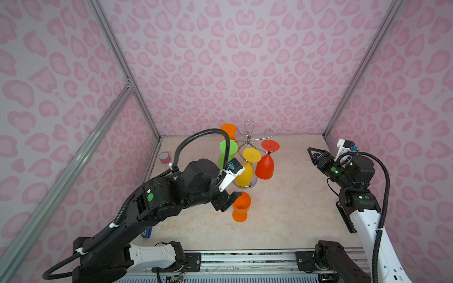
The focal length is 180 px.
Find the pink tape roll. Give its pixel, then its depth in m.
(165, 158), 1.043 m
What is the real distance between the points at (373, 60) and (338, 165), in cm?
61.2
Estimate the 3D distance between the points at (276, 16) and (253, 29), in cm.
10.4
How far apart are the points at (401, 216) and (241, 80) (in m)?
0.956
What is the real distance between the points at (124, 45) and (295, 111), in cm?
97.3
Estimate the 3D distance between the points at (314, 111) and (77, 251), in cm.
121.9
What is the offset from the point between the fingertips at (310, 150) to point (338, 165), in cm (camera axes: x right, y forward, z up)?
5.3, -10.0, -5.1
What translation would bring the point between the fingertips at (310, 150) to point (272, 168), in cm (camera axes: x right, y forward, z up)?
-13.8, 8.0, -8.2
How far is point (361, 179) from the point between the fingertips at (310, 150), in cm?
22.4
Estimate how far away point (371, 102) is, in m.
0.873
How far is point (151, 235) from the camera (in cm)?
82.2
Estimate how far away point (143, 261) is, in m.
0.507
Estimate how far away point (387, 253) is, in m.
0.417
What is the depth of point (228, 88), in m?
1.001
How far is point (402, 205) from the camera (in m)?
0.726
